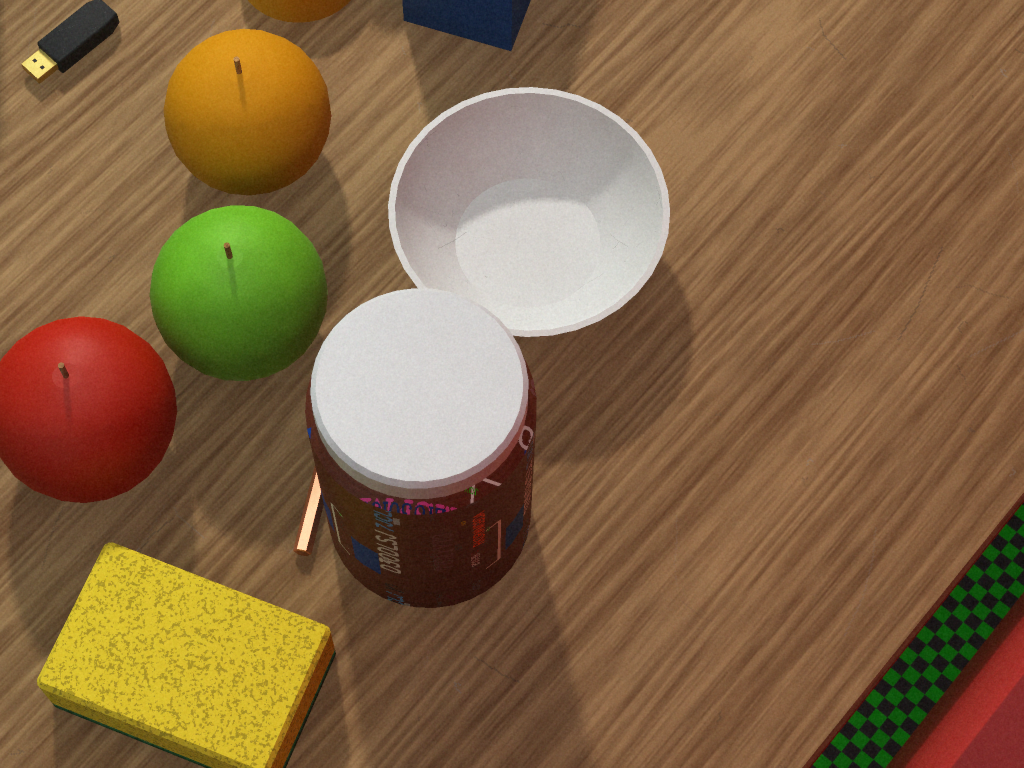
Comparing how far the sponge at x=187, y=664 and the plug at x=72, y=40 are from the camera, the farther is the plug.
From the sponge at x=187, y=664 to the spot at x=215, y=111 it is 237mm.
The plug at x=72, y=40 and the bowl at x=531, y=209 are 230mm apart.
